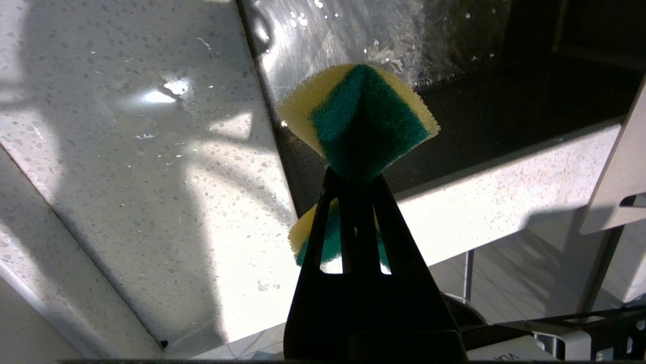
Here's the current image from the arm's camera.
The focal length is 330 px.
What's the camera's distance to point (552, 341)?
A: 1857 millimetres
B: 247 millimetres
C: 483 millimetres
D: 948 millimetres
C
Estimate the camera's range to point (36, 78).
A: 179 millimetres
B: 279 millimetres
A
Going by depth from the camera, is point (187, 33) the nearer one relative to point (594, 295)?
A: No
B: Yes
B
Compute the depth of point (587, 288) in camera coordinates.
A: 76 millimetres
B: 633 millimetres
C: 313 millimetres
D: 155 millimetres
B
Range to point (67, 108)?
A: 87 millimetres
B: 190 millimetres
B
